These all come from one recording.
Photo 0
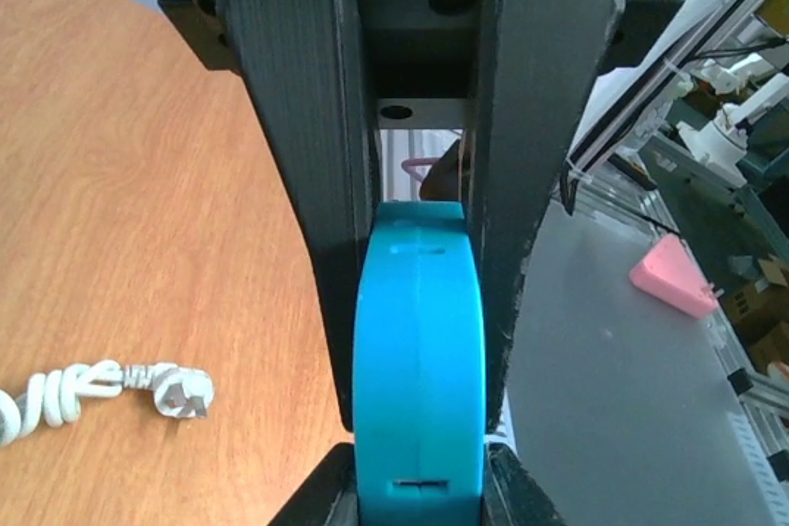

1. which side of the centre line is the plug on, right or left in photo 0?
left
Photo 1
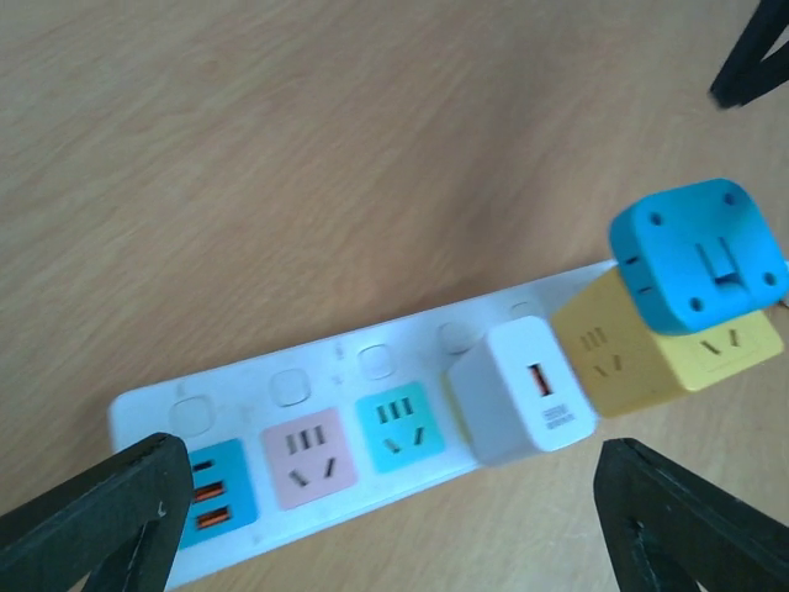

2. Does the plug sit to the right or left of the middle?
right
